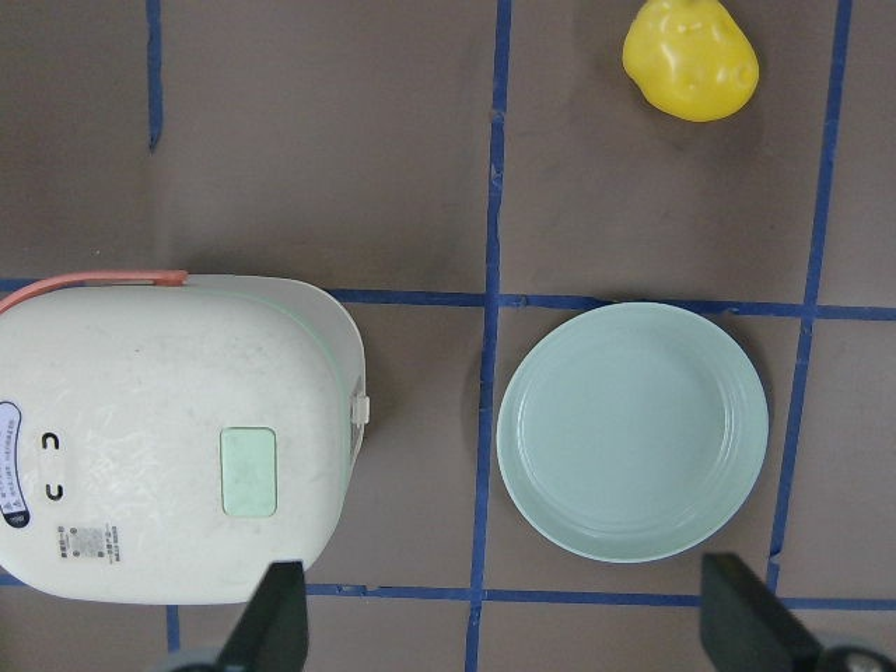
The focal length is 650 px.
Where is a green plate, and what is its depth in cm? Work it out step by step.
Position in the image: (633, 419)
Edges: (497, 432), (767, 432)
Span in the image = 767 - 497 = 270 px
Real span ~ 20.4 cm
Distance from the camera = focal length * real span / span in the image = 650 * 20.4 / 270 = 49.1 cm
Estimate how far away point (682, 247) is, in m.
0.479
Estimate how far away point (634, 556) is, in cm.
50.1
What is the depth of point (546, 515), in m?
0.499
